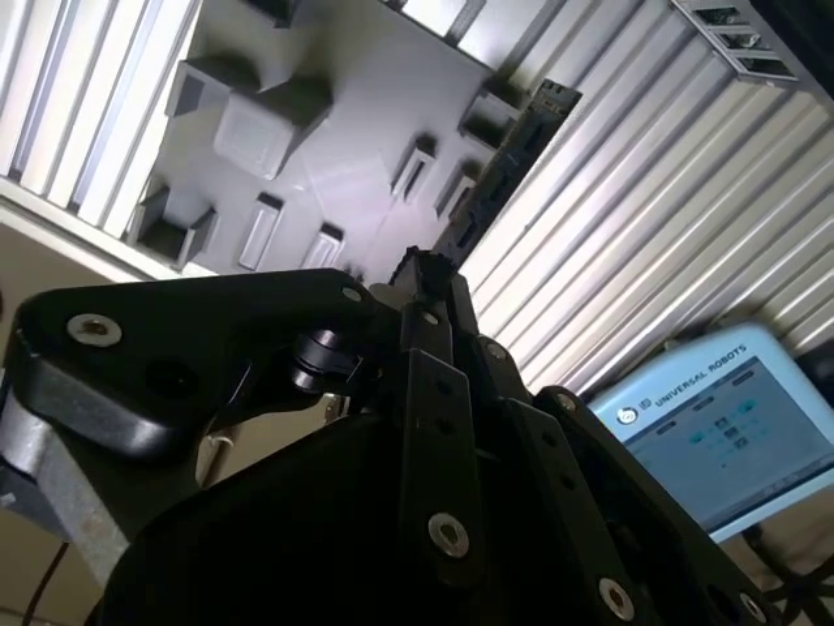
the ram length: 5.7cm
